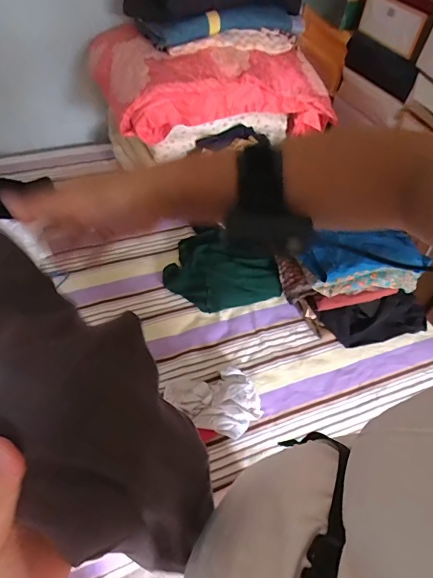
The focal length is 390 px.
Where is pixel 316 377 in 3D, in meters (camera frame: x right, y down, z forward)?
(0.272, 0.241, 1.060)

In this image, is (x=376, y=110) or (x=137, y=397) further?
(x=376, y=110)

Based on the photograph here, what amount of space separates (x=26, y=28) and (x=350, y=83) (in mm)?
1358

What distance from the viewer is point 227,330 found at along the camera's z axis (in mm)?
1133

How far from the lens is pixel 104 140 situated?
1.788 metres

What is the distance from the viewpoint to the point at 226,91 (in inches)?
48.67

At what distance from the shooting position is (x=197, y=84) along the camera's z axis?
1.201 m

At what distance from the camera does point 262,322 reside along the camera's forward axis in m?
1.182

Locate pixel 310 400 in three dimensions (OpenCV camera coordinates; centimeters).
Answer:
(24.6, 29.3, 102.5)

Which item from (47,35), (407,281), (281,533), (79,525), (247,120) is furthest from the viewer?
(47,35)

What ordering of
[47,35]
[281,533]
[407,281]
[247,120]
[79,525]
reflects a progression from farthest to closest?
[47,35] > [247,120] > [407,281] > [281,533] > [79,525]

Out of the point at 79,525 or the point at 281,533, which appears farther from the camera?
the point at 281,533

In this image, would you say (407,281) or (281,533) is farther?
(407,281)

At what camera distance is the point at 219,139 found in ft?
4.358

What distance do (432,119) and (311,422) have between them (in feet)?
3.198

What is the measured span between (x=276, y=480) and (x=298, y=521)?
58 mm

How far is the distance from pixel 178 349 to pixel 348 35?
128.2cm

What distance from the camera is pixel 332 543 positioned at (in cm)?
27.5

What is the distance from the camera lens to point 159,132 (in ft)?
3.961

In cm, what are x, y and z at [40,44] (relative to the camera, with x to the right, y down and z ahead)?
(-76.6, -106.5, 170.3)

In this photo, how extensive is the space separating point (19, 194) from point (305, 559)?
5.024 ft

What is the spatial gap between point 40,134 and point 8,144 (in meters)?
0.187

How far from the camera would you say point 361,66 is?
145.0 cm
